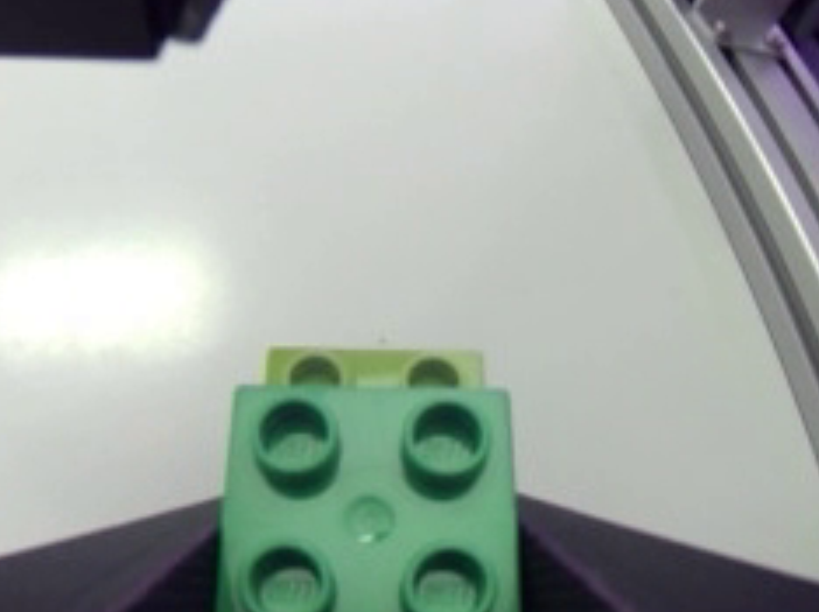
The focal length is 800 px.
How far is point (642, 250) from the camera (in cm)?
30.9
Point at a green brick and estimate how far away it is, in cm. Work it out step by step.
Position in the image: (372, 466)
Endpoints: (222, 524), (516, 524)
Apparent size = 516 - 222 = 294 px
True size ≈ 3.3 cm
Depth = focal length · true size / apparent size = 800 · 3.3 / 294 = 9.0 cm
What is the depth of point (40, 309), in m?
0.239
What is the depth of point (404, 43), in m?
0.349
